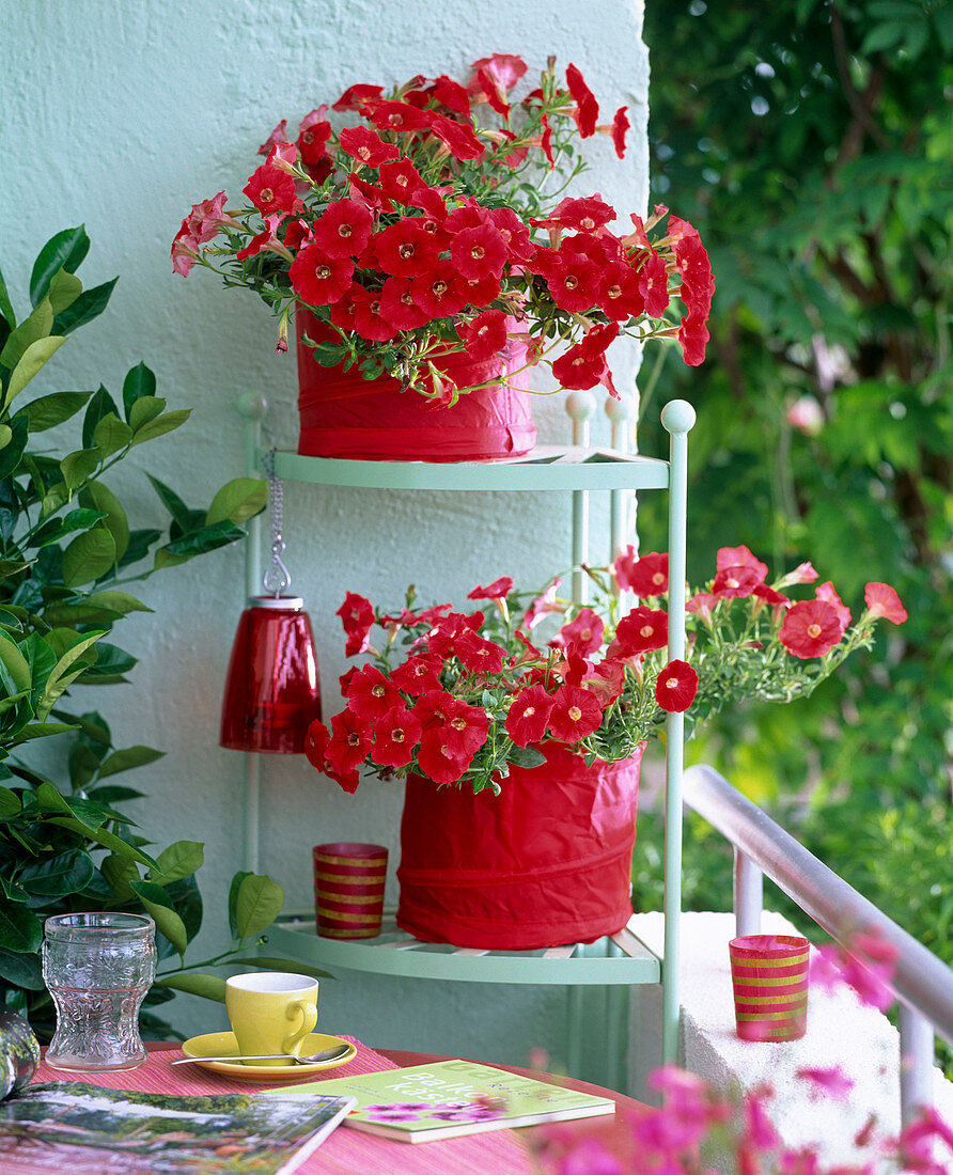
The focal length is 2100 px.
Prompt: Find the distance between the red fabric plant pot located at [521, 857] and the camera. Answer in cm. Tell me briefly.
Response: The distance from the camera to the red fabric plant pot located at [521, 857] is 174.7cm.

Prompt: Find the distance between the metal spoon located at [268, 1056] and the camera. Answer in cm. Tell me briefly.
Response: The distance from the camera to the metal spoon located at [268, 1056] is 154.2cm.

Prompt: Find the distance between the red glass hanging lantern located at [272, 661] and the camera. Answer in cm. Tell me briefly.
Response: The distance from the camera to the red glass hanging lantern located at [272, 661] is 181.1cm.

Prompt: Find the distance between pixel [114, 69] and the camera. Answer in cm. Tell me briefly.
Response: The distance from the camera to pixel [114, 69] is 186.9cm.

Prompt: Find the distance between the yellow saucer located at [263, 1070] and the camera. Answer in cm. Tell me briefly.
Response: The distance from the camera to the yellow saucer located at [263, 1070] is 152.1cm.

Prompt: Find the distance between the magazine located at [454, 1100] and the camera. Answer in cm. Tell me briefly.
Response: The distance from the camera to the magazine located at [454, 1100] is 148.9cm.

